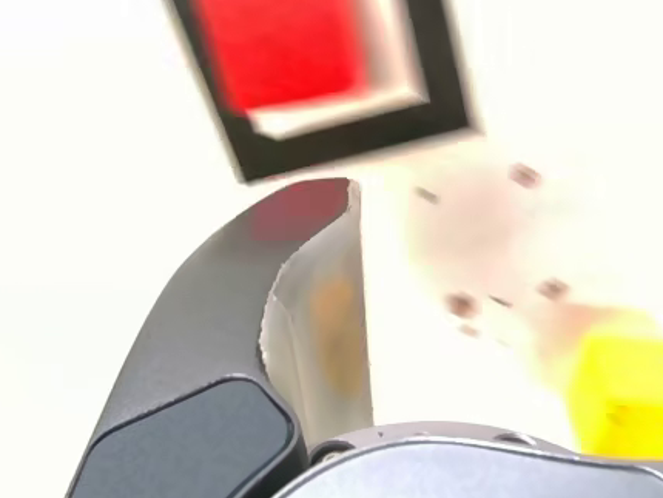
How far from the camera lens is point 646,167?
0.222m

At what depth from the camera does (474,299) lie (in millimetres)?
262

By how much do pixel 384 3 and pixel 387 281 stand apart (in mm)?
114

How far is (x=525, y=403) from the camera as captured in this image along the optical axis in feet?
0.945

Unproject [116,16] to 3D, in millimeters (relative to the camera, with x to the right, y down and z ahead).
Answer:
(-78, -84, 218)

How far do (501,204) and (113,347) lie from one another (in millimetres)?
198

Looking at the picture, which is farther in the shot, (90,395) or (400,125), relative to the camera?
(90,395)

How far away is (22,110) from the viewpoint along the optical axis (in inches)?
9.53

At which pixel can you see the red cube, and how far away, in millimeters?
(279, 33), 173 millimeters

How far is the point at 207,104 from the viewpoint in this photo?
23.2 centimetres

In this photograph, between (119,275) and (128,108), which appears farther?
(119,275)

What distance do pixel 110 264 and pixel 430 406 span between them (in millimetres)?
166

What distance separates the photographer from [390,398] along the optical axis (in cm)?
29.7

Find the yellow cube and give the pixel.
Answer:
(637, 397)

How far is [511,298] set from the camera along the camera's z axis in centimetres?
25.9

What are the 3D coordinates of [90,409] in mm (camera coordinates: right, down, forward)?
(-129, 86, 327)

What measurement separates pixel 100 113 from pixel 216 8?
0.301 feet

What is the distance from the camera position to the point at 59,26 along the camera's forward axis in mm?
223

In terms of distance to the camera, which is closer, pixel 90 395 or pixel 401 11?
pixel 401 11
